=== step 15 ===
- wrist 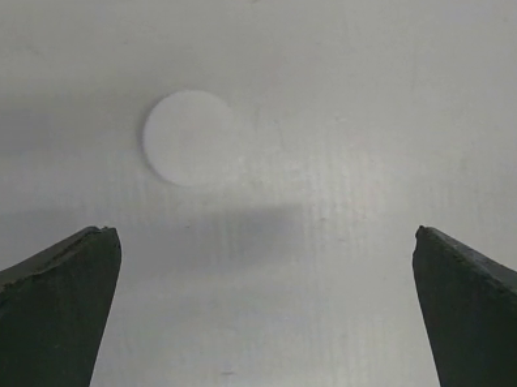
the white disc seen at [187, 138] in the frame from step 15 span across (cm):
3.8
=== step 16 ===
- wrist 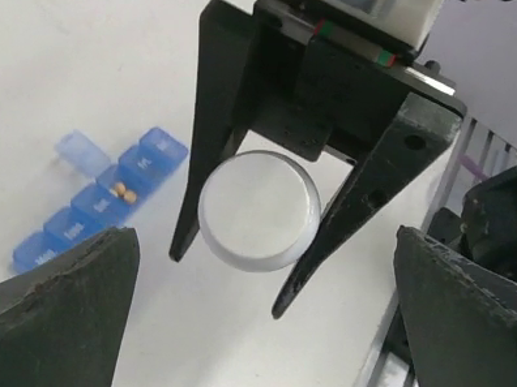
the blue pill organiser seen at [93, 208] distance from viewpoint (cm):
39.0
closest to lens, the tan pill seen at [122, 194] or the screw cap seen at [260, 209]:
screw cap
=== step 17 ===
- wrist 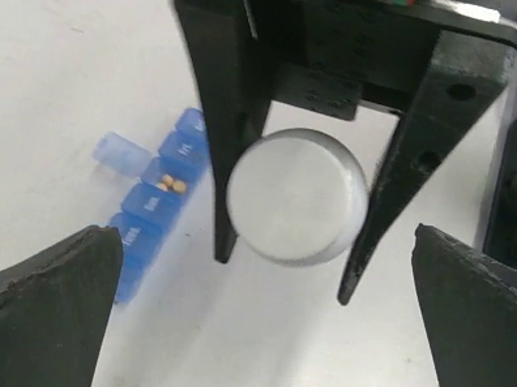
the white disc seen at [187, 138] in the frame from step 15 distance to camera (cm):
21.0
